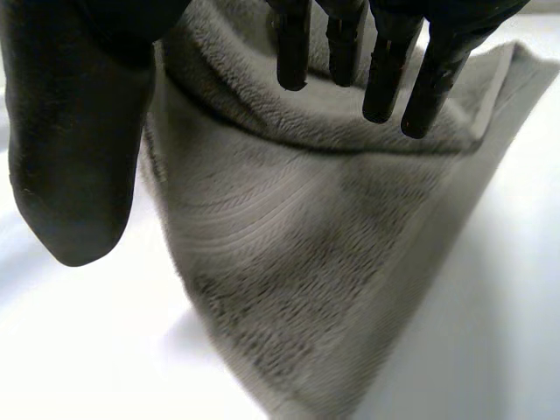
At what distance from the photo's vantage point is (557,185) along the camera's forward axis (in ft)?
0.810
